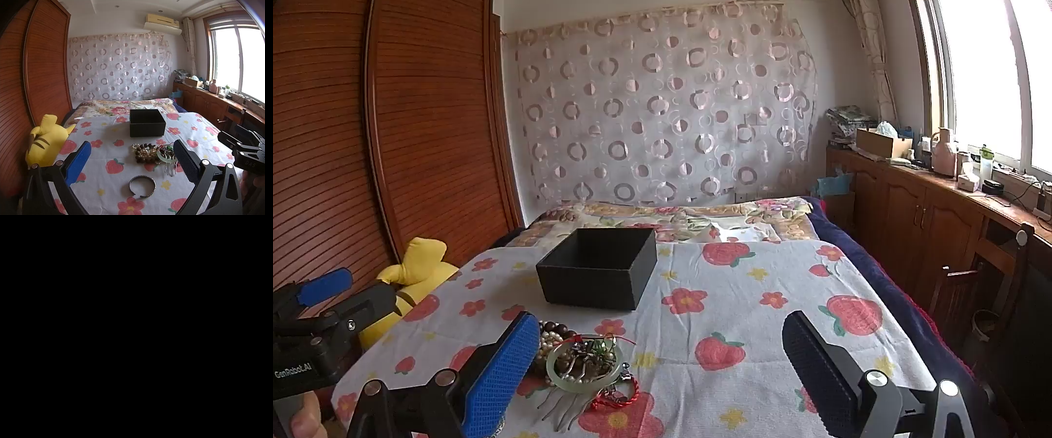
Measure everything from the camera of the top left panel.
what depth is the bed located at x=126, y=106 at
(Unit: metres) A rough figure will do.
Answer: 1.39
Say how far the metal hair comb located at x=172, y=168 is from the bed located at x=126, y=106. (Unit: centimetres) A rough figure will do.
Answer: 120
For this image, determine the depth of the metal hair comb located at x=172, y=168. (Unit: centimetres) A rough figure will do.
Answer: 23
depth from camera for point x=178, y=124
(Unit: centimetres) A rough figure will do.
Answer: 44
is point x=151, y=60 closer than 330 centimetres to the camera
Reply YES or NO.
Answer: YES
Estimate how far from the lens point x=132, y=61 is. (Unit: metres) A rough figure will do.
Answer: 1.95
